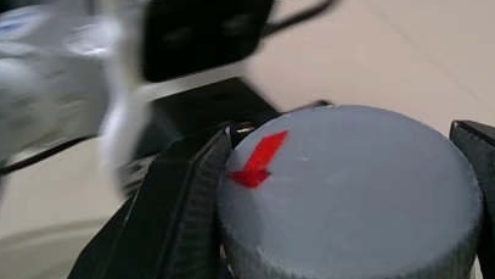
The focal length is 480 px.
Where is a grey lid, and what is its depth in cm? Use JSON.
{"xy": [359, 229], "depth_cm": 7.5}
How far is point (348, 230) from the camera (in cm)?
7.5
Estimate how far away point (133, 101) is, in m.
0.151
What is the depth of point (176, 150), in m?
0.082
